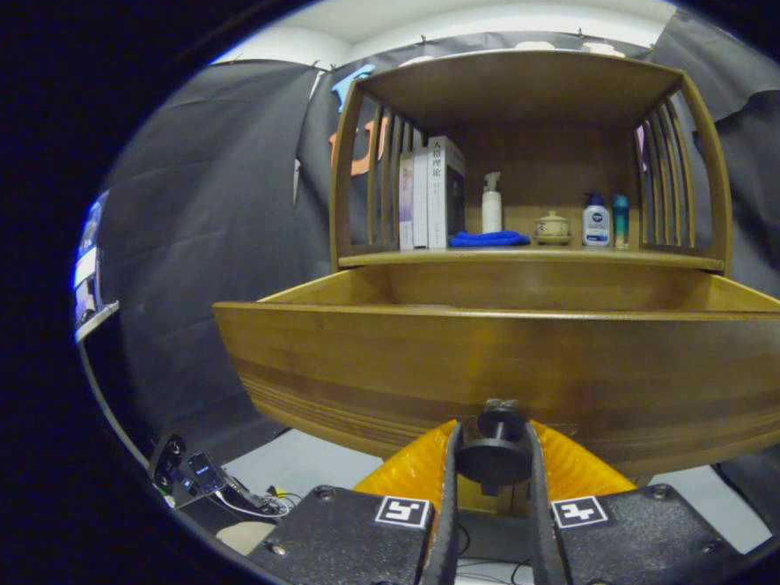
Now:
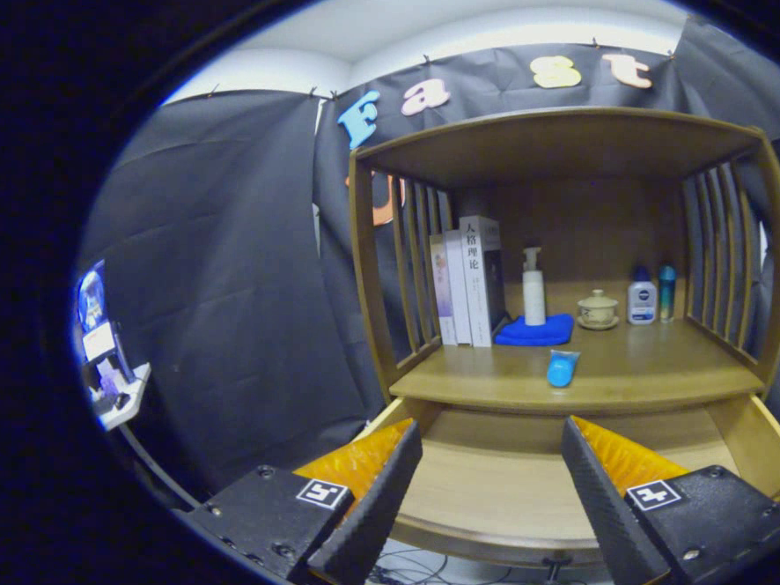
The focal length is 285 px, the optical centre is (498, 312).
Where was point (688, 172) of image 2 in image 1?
[636, 120]
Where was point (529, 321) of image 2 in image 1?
[486, 231]
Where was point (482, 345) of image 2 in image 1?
[438, 246]
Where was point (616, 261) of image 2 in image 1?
[572, 191]
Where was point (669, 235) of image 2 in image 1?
[622, 171]
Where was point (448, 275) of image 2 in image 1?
[412, 184]
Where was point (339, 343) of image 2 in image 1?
hidden
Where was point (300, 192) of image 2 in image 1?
[287, 145]
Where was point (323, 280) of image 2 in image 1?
[294, 228]
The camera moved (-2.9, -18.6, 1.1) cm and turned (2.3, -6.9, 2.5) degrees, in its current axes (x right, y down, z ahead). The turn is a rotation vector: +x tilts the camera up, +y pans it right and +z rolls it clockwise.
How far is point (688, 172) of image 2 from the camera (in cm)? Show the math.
In image 1: (636, 120)
Lens distortion: too large to triangulate
Estimated depth ≈ 38.8 cm
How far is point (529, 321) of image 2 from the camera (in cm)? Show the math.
In image 1: (486, 231)
Lens distortion: too large to triangulate
Estimated depth ≈ 59.3 cm
